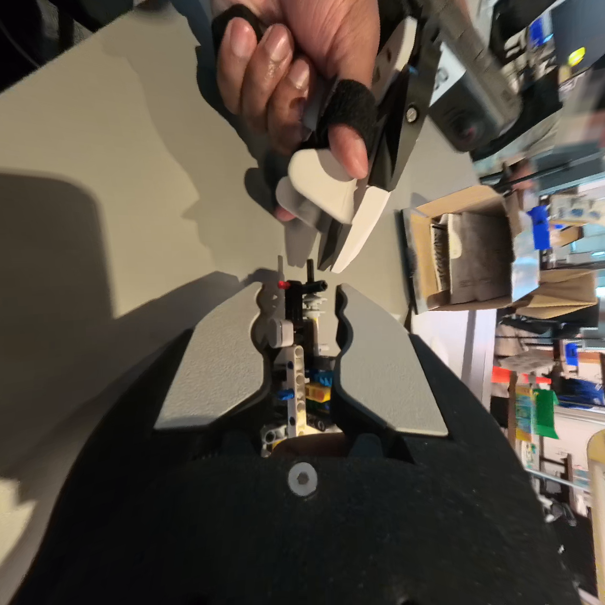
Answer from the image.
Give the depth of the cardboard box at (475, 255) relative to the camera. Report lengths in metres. 0.398 metres
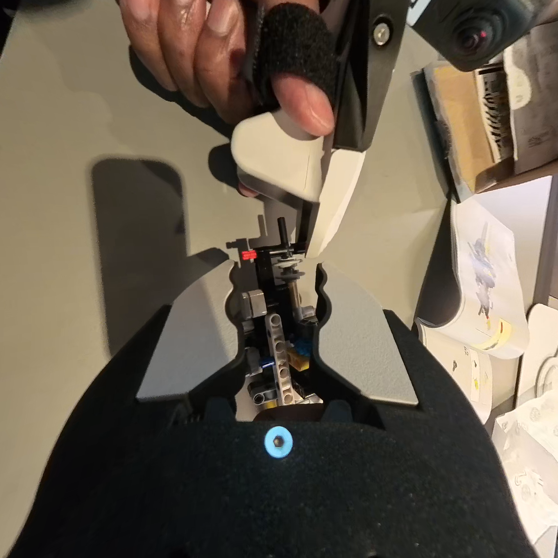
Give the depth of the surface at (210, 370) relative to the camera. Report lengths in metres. 0.068 metres
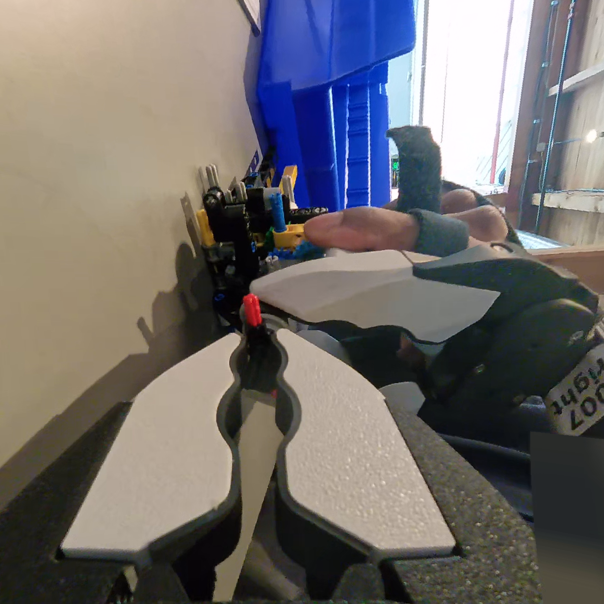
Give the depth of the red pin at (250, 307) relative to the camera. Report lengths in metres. 0.132 metres
